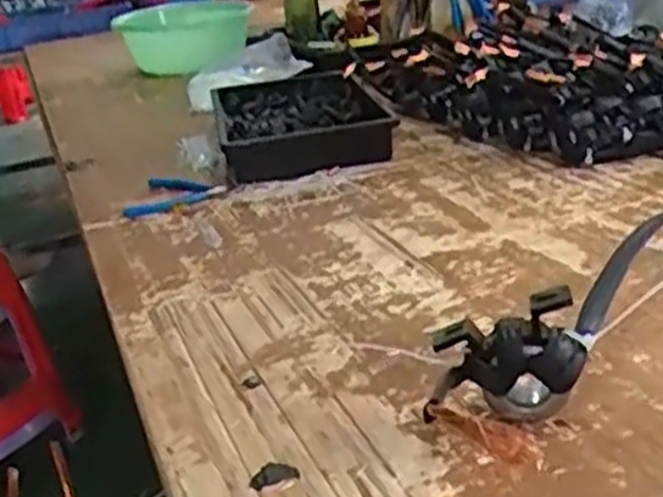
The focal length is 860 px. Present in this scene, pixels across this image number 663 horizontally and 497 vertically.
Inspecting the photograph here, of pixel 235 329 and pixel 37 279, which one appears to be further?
pixel 37 279

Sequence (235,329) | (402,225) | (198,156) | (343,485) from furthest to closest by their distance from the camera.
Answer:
(198,156) → (402,225) → (235,329) → (343,485)

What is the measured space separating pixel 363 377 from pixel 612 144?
556mm

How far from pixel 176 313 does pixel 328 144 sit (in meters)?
0.42

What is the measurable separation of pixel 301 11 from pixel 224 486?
4.585 feet

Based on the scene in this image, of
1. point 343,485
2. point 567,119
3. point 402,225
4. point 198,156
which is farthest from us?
point 198,156

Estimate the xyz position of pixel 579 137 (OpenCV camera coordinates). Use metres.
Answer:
(0.311, -0.140, 1.078)

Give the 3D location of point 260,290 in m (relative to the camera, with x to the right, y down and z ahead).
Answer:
(-0.072, 0.043, 0.879)

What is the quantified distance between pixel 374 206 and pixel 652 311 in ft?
1.30

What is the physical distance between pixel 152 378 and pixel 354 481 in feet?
0.76

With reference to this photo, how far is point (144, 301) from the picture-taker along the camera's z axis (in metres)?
0.86

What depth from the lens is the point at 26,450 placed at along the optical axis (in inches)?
66.07

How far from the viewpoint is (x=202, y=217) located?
1057mm

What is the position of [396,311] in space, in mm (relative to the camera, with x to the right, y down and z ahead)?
(60, 58, 798)

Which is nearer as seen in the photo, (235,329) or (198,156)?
(235,329)

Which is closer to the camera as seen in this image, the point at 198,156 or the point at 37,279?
the point at 198,156

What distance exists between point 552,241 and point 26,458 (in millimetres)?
1200

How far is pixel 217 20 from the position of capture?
1.93 meters

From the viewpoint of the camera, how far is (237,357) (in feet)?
2.44

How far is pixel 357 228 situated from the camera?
986 mm

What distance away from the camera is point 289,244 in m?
0.96

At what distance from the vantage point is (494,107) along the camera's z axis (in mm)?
1210

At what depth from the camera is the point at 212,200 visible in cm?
111.0
